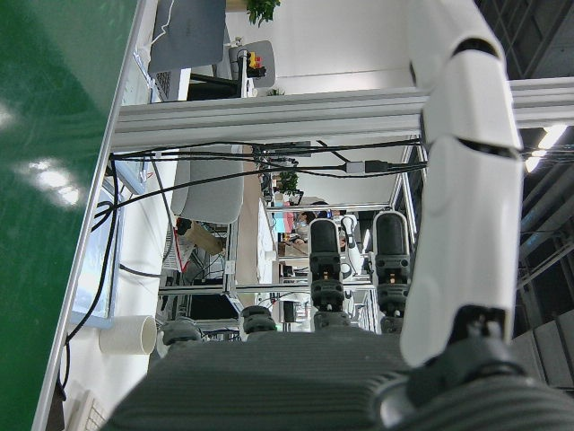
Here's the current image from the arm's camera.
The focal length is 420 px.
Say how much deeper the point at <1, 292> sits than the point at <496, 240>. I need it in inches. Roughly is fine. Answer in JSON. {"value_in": 6}
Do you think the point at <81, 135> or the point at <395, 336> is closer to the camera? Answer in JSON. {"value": "point at <395, 336>"}
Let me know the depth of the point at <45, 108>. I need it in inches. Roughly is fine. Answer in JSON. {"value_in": 11}
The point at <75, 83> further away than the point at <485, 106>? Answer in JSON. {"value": true}
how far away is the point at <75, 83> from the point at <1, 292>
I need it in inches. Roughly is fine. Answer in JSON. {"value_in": 7}
